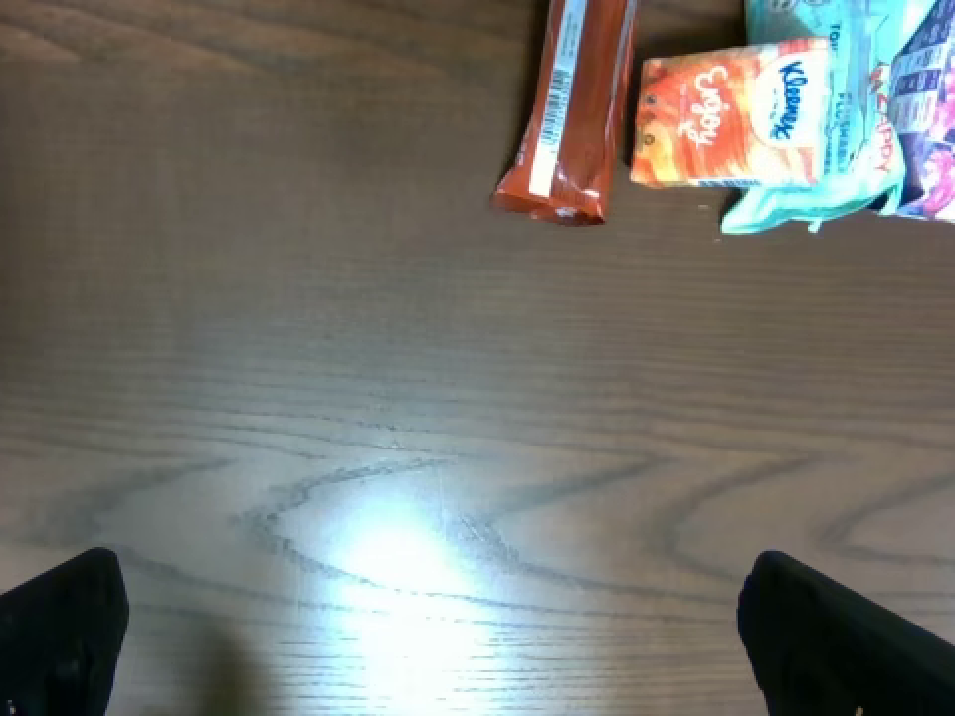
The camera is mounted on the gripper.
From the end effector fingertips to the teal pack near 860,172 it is 27 cm.
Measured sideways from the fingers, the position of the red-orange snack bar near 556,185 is 5 cm to the right.
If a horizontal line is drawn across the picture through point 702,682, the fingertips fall above it.
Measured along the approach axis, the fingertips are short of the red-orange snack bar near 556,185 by 22 cm.
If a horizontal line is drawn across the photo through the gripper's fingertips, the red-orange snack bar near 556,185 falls above it.
